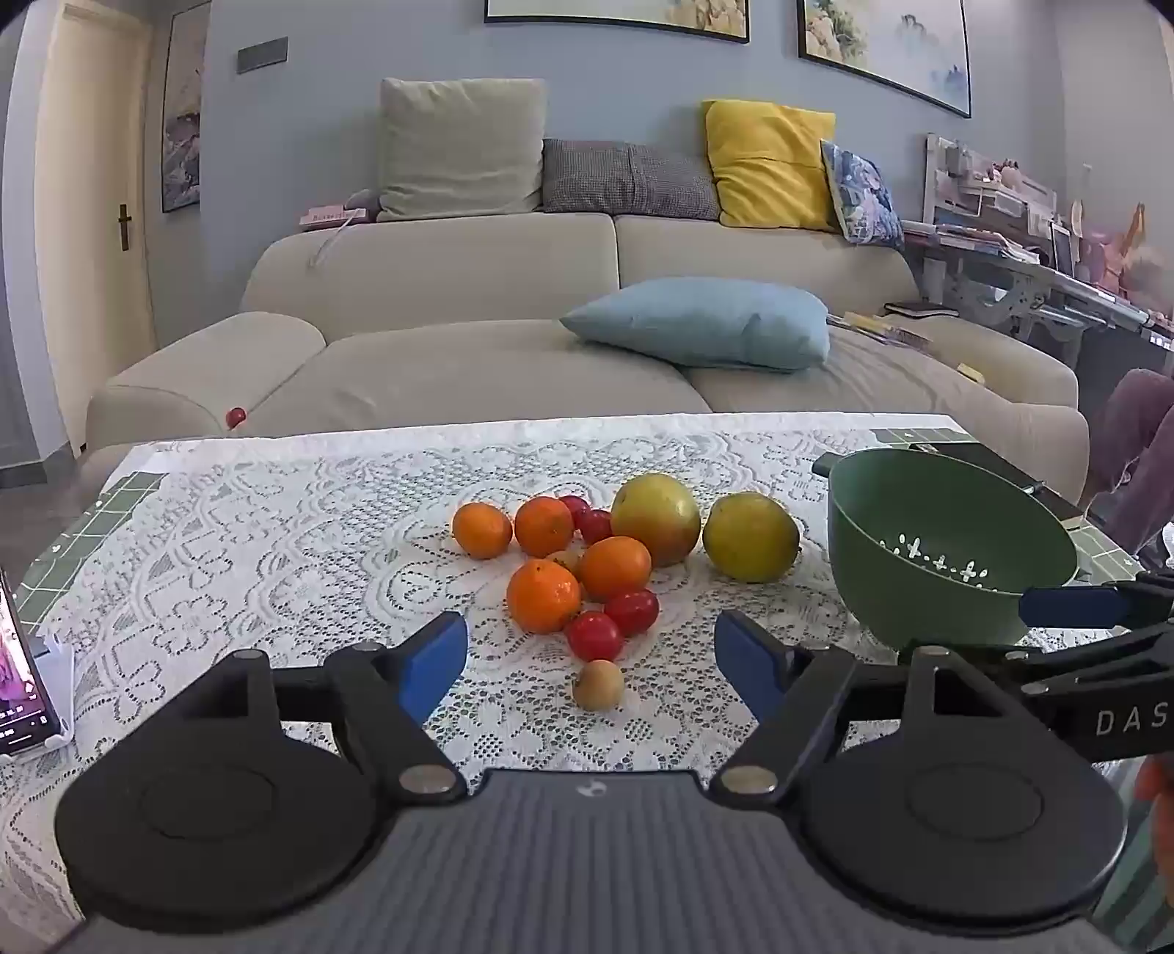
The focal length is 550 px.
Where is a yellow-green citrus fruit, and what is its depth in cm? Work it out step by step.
Pixel: (750, 538)
Edge pixels: (733, 580), (768, 497)
Span in pixels = √((768 - 733)² + (580 - 497)²) = 90 px
Real span ≈ 6.2 cm
Depth = focal length · real span / span in pixels = 550 · 6.2 / 90 = 37.9 cm
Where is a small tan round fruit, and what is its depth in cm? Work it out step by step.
Pixel: (599, 685)
Edge pixels: (573, 689), (624, 682)
Span in pixels = √((624 - 573)² + (689 - 682)²) = 51 px
Real span ≈ 2.7 cm
Depth = focal length · real span / span in pixels = 550 · 2.7 / 51 = 29.1 cm
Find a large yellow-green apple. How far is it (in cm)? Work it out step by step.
Pixel: (655, 518)
Edge pixels: (621, 486), (694, 547)
Span in pixels = √((694 - 621)² + (547 - 486)²) = 95 px
Real span ≈ 6.7 cm
Depth = focal length · real span / span in pixels = 550 · 6.7 / 95 = 38.8 cm
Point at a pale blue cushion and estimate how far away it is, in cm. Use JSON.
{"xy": [705, 323], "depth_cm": 84.6}
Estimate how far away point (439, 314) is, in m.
1.250
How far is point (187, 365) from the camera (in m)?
0.758
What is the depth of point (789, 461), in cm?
56.7
